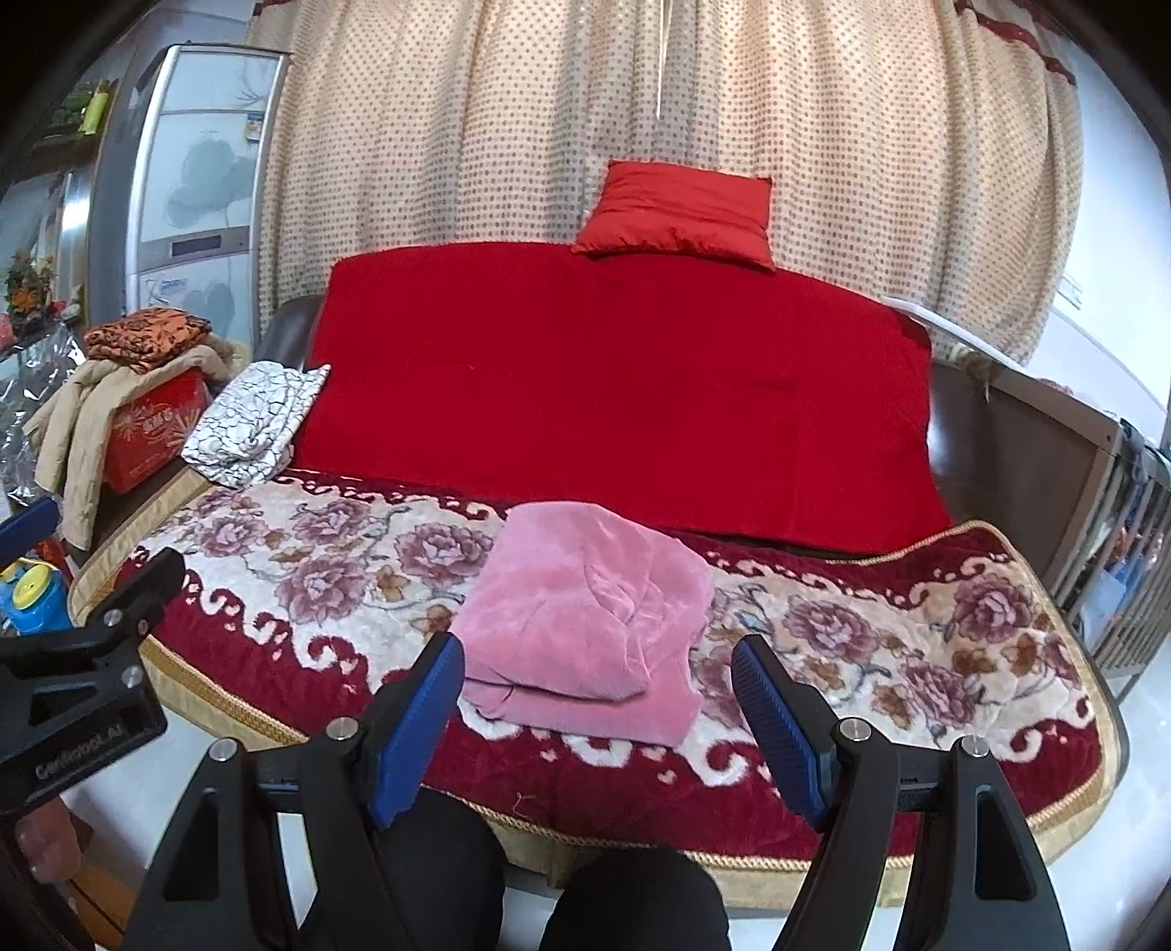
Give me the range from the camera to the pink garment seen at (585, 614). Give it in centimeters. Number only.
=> 35.6
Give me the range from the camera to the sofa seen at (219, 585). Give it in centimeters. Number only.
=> 44.9
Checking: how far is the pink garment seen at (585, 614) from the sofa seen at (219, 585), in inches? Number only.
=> 20.2
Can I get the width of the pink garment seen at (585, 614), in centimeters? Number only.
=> 22.5
